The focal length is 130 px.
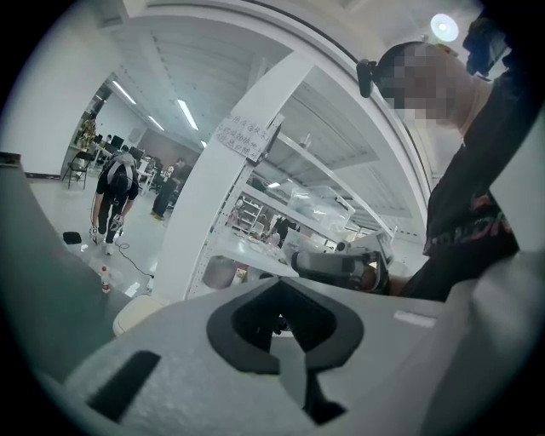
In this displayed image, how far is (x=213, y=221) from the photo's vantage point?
68.4 centimetres

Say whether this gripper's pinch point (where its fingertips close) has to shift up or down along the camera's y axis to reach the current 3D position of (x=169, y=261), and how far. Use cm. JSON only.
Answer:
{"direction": "down", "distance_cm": 21.4}

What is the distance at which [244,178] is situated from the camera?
76.8cm

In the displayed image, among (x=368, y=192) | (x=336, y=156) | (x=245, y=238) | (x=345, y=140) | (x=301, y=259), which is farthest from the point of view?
(x=368, y=192)

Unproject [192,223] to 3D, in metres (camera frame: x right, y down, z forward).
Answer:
(-0.441, 0.042, 0.626)

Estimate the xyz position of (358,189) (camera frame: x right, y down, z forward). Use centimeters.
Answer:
(204.7, -64.3, 277.8)

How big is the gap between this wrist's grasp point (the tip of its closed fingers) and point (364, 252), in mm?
143

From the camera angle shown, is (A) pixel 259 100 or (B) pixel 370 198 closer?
(A) pixel 259 100

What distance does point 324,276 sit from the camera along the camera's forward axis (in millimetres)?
145

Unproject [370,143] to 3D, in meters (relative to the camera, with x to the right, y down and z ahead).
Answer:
(1.148, -0.866, 1.207)

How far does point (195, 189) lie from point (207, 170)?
118mm

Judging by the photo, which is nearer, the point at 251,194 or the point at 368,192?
the point at 251,194

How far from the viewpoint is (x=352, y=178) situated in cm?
255.2

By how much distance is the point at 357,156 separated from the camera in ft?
5.97

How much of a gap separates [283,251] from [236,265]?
0.53 m

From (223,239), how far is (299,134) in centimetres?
221.7

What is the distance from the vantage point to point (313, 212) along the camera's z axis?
3.342 ft

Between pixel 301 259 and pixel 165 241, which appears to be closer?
pixel 301 259

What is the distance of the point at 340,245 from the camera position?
0.22 m

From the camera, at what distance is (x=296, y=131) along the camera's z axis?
2074 mm

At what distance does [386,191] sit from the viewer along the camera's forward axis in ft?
7.23

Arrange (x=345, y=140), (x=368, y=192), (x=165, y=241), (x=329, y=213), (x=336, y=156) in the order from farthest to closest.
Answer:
(x=368, y=192) > (x=336, y=156) > (x=345, y=140) > (x=329, y=213) > (x=165, y=241)

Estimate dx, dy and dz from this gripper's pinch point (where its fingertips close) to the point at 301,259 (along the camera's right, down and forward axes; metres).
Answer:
(0.026, 0.001, 0.043)

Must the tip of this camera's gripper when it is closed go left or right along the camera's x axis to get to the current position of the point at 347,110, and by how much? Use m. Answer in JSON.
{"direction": "right", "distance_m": 0.738}

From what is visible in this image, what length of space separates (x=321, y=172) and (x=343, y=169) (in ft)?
4.83

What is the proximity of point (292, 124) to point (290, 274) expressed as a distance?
7.512 feet

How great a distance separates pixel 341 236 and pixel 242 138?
1082 mm
